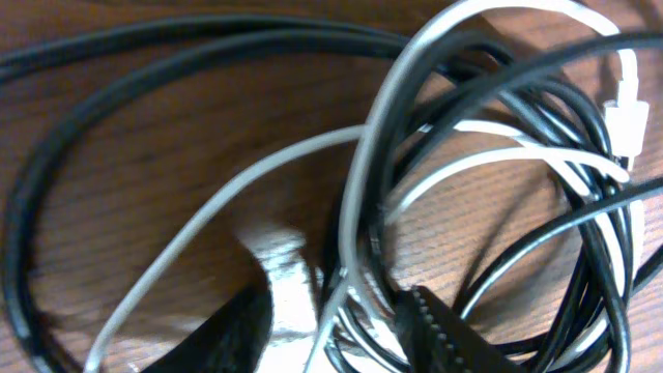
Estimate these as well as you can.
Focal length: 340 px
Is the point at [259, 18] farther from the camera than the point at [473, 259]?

No

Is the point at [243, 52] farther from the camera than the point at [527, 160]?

No

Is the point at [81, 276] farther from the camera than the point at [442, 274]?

No

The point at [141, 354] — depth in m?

0.091

